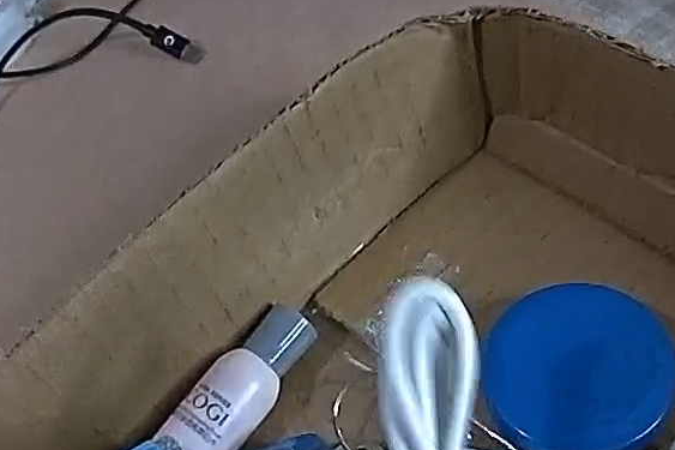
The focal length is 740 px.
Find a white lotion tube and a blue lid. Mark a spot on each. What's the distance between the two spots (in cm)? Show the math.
White lotion tube: at (231, 397), depth ≈ 18.6 cm
Blue lid: at (578, 365), depth ≈ 17.9 cm
Difference across the image ≈ 8.8 cm
Depth difference = 18.6 − 17.9 = 0.7 cm
Total distance = √(difference across the image² + depth difference²) = √(8.8² + 0.7²) = 8.8 cm
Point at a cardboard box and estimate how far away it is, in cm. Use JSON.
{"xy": [511, 154], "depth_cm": 23.6}
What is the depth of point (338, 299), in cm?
21.5
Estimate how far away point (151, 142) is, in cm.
27.4
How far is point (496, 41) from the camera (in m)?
0.205
